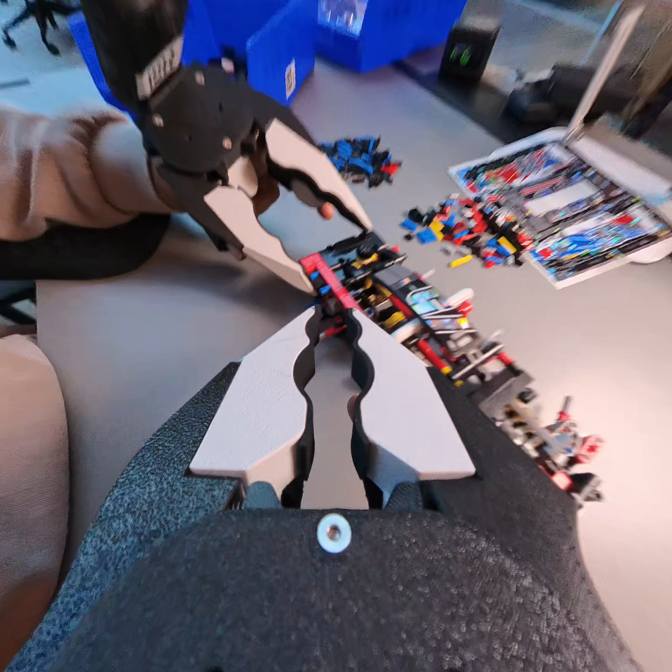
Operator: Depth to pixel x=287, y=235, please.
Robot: Pixel x=287, y=235 sits about 12.0 in away.
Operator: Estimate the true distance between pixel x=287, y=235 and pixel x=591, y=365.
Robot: Around 12.0 in.
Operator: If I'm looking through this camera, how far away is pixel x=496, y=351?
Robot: It's about 6.7 in away.
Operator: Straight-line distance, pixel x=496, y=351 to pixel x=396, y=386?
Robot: The distance is about 4.5 in.
